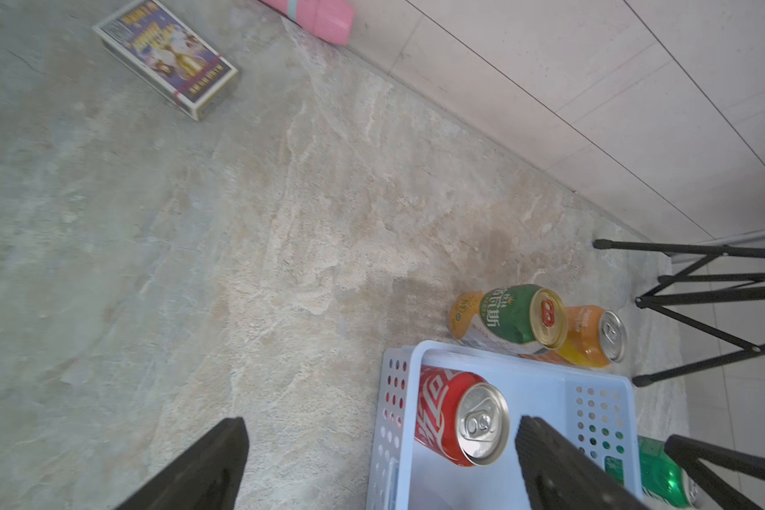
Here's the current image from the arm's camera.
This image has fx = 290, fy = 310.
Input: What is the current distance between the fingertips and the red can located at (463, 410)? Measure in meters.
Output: 0.142 meters
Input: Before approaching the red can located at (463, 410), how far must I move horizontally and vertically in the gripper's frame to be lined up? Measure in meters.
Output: right 0.059 meters, down 0.100 meters
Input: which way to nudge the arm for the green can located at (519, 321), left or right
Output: right
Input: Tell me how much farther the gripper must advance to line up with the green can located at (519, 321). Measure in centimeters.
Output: 15.6 centimeters
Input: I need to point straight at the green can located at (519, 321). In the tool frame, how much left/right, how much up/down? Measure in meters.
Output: right 0.126 meters, down 0.082 meters
